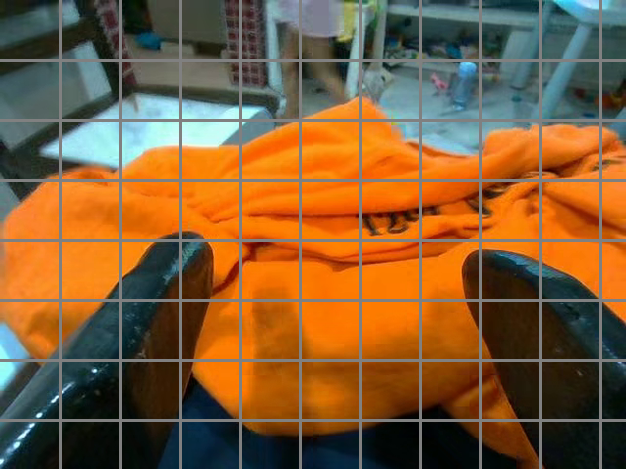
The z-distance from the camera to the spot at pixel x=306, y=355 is 14 centimeters.
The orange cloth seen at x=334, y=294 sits 15 centimeters from the camera.
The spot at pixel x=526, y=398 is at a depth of 8 centimeters.
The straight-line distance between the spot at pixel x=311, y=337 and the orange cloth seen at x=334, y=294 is 2 centimeters.
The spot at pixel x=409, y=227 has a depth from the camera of 18 centimeters.
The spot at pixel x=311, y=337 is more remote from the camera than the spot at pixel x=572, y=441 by 7 centimeters.
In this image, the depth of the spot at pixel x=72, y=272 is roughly 15 centimeters.
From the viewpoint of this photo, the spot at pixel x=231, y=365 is 14 centimeters away.
